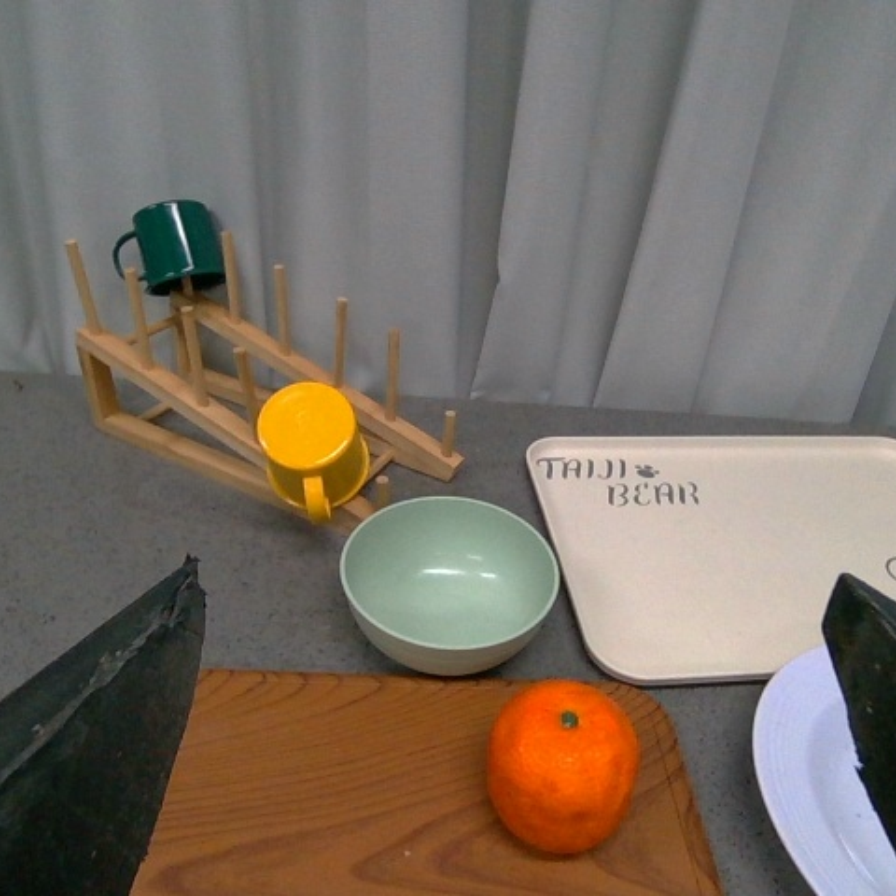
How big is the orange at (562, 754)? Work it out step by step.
Real size ≈ 7.8 cm
Endpoints: (562, 680), (562, 855)
Size in pixels = 855 - 680 = 175 px
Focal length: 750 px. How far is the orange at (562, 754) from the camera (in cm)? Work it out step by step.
Distance from the camera = focal length * real size / size in pixels = 750 * 7.8 / 175 = 33.4 cm
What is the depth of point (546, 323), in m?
0.708
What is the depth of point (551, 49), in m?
0.568
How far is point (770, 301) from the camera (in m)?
0.693
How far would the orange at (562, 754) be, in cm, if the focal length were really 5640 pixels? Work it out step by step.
Distance from the camera = focal length * real size / size in pixels = 5640 * 7.8 / 175 = 251.4 cm
